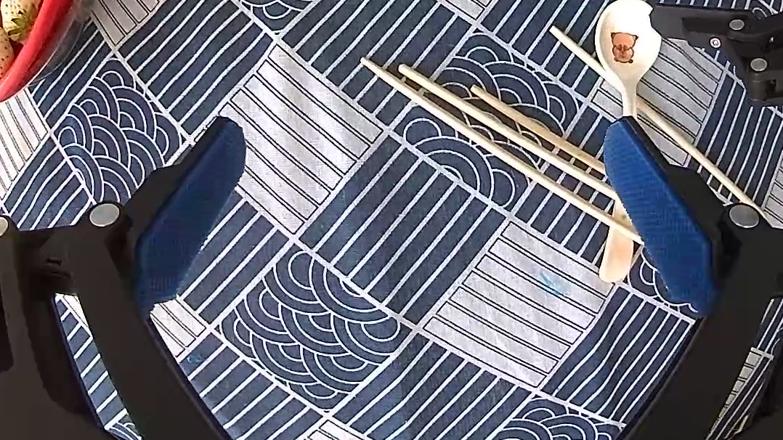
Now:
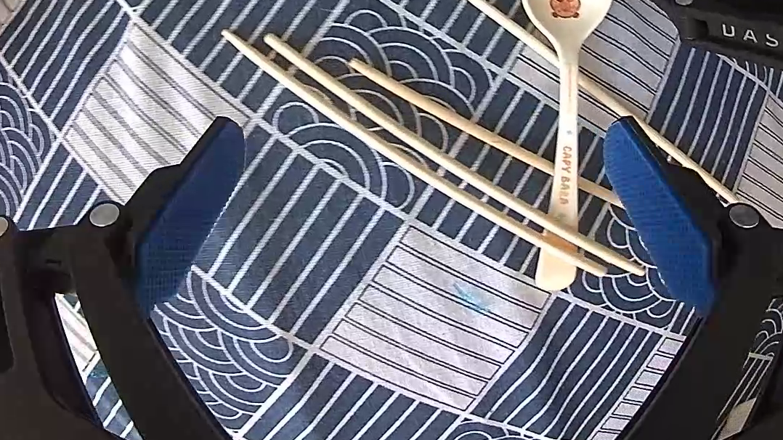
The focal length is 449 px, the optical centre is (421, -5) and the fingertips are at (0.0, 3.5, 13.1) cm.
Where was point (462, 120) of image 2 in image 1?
[555, 137]
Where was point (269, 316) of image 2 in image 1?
[383, 299]
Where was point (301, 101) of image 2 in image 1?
[428, 117]
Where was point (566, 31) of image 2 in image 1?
[626, 72]
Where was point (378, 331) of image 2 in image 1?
[474, 312]
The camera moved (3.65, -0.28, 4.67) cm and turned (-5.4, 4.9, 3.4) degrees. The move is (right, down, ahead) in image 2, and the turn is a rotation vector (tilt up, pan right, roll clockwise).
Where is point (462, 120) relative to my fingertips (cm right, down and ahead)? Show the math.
In image 1: (555, 137)
Lens distortion: too large to triangulate
Estimated depth ≈ 17.7 cm
Right of the camera ≈ 1.7 cm
Down from the camera ≈ 5.1 cm
From the fingertips = (right, down, depth) − fingertips = (1.7, 5.1, 17.7) − (0.0, 3.5, 13.1) = (1.7, 1.6, 4.6) cm
Between the fingers? no
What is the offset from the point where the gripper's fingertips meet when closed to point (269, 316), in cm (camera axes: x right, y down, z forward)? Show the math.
In image 1: (383, 299)
Lens distortion: too large to triangulate
Estimated depth ≈ 14.0 cm
Right of the camera ≈ -6.2 cm
Down from the camera ≈ 13.1 cm
From the fingertips = (right, down, depth) − fingertips = (-6.2, 13.1, 14.0) − (0.0, 3.5, 13.1) = (-6.2, 9.6, 0.9) cm
Between the fingers? no
